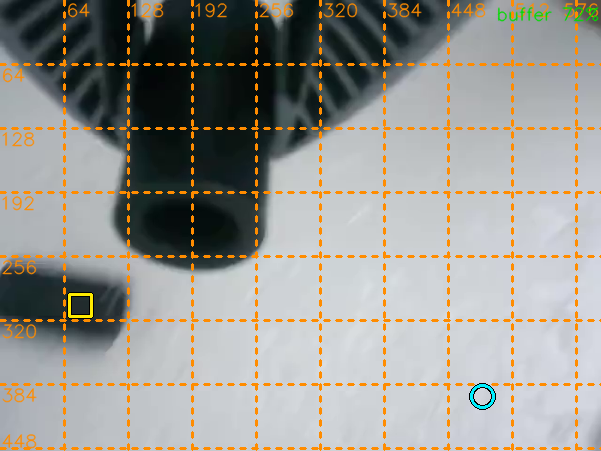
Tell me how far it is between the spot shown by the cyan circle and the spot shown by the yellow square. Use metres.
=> 0.267
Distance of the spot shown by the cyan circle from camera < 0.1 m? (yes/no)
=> no
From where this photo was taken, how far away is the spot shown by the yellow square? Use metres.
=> 0.258
